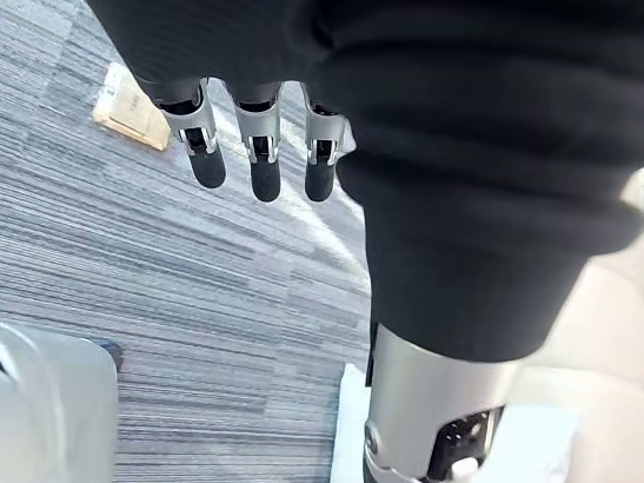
- Which of pixel (601, 207) or pixel (531, 382) is the shorter distance from the camera?
[A] pixel (531, 382)
[B] pixel (601, 207)
- [B]
- Does pixel (568, 256) fall at a range of less than 20 cm from the camera?
[A] No
[B] Yes
- [B]
- What's the distance from my viewpoint to pixel (88, 59)?
[A] 54.0 cm
[B] 110.5 cm
- [A]
- Please determine how far apart pixel (531, 382) and pixel (373, 210) are.
[A] 19.9 cm
[B] 148.9 cm
[C] 39.0 cm
[D] 76.2 cm
- [D]
- In terms of distance to the camera, which is greater: pixel (277, 376) or pixel (373, 210)?
[A] pixel (277, 376)
[B] pixel (373, 210)
- [A]
- Depth to pixel (363, 52), please.
[A] 3.1 cm
[B] 6.0 cm
- [B]
